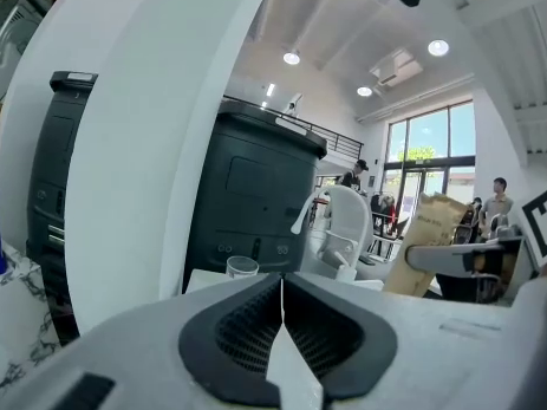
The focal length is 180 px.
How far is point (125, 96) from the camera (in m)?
0.23
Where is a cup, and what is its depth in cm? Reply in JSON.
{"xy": [240, 266], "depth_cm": 43.1}
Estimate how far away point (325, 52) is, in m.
4.86
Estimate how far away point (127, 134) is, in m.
0.23
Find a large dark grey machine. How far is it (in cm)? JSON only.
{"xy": [261, 160], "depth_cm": 62.5}
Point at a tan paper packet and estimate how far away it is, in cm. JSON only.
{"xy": [437, 216], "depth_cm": 17.4}
